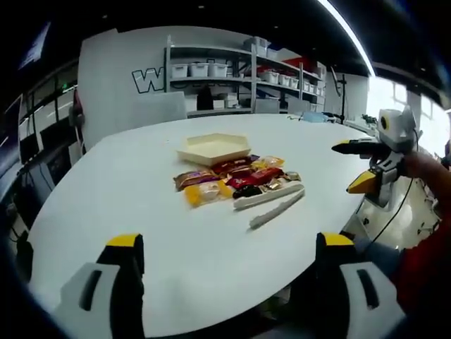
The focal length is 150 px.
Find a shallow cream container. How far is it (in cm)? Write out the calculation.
Position in the image: (214, 147)
Endpoints: (178, 155), (248, 144)
Apparent size = √((248 − 178)² + (155 − 144)²) = 71 px
Real size ≈ 20.7 cm
Depth = focal length × real size ÷ apparent size = 150 × 20.7 ÷ 71 = 43.7 cm
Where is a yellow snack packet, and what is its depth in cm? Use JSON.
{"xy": [206, 193], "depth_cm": 24.2}
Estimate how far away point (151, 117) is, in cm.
102.7
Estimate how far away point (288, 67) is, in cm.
264.2
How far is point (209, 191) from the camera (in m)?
0.244
